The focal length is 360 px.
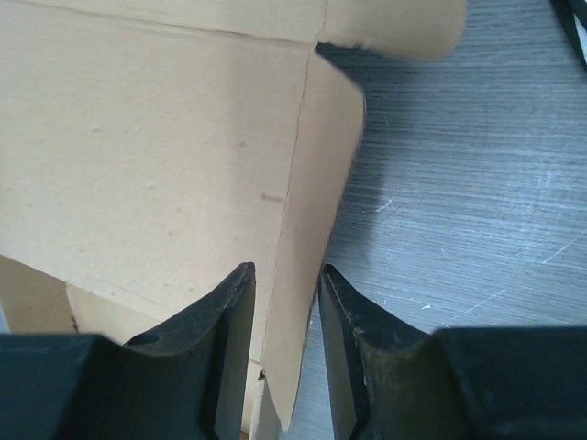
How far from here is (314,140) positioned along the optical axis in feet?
0.629

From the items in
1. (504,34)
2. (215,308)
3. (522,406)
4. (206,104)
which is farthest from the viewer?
(206,104)

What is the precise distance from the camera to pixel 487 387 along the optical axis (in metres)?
0.031

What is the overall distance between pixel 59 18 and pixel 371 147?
208 mm

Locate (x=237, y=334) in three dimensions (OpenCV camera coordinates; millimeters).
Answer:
(-14, 30, 99)

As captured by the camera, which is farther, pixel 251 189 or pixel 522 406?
pixel 251 189

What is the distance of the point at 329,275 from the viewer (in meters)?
0.123

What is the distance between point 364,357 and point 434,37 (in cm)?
16.5

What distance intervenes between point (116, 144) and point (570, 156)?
0.836ft

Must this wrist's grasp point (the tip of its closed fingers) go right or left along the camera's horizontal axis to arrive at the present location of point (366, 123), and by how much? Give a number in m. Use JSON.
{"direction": "right", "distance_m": 0.045}

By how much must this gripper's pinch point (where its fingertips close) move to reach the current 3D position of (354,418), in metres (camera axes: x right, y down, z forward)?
(0.015, 0.020, -0.080)

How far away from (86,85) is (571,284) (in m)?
0.308

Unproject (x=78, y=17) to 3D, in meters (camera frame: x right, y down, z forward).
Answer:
(-0.128, -0.126, 0.217)

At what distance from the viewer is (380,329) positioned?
0.253 ft

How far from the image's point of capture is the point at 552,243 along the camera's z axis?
0.184 metres

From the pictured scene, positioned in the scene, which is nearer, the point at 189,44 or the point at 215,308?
the point at 215,308

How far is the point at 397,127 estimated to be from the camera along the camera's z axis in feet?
0.626

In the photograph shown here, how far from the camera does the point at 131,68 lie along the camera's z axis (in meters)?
0.216

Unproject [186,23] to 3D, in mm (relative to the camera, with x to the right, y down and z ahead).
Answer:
(-56, -111, 197)

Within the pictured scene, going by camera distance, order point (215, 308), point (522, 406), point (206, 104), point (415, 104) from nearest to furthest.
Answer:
point (522, 406)
point (215, 308)
point (415, 104)
point (206, 104)

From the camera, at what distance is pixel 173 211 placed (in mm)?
236

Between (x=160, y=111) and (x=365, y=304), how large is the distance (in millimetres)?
182

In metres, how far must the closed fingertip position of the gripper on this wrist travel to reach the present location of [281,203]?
0.070

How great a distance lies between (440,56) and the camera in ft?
0.556

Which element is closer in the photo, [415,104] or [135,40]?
[415,104]

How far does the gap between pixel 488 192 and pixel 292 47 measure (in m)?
0.126

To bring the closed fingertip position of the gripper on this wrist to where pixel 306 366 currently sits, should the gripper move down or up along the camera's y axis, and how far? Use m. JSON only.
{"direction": "down", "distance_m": 0.099}
